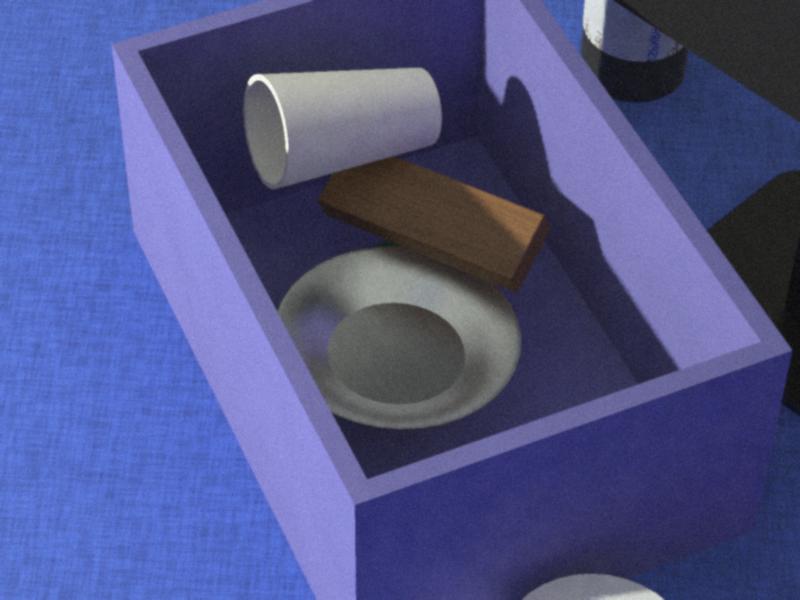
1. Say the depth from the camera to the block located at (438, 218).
4.7 feet
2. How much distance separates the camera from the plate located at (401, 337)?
4.7 feet
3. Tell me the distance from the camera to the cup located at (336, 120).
4.6 feet
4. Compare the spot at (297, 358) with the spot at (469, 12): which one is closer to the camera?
the spot at (297, 358)
